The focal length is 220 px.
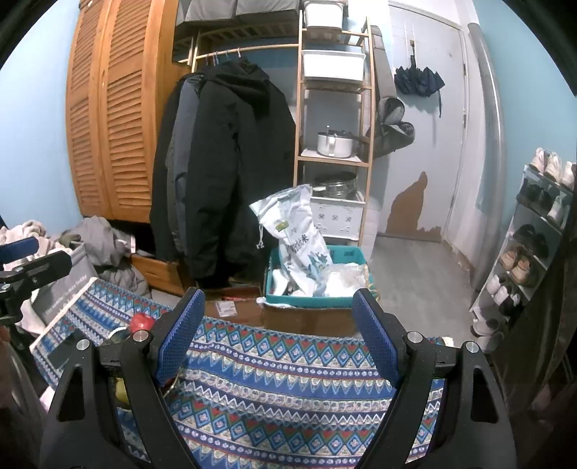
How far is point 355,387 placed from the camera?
369 millimetres

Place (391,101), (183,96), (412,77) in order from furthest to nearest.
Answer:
1. (412,77)
2. (391,101)
3. (183,96)

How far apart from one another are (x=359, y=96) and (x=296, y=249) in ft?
2.69

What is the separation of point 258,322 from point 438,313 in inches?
38.45

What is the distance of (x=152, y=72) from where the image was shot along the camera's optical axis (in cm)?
55.9

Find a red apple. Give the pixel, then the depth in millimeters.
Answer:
(141, 321), 393 millimeters

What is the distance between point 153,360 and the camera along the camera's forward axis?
61mm

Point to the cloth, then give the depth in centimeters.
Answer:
[281,379], 39.6 centimeters

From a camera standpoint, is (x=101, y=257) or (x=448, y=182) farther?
(x=448, y=182)

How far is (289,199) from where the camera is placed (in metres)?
0.71

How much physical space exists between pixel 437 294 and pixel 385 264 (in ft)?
1.40

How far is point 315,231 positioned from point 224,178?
1.203ft

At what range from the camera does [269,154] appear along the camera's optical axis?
0.76 meters

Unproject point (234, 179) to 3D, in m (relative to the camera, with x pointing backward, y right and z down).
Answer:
(-0.684, -0.140, -0.171)

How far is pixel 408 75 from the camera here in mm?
1006

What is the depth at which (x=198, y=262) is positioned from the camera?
0.73 meters

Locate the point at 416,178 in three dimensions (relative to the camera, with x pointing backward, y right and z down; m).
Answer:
(-1.443, 1.060, -0.421)

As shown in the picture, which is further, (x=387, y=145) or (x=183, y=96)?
(x=387, y=145)

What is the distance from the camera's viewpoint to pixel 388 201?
158.0 cm
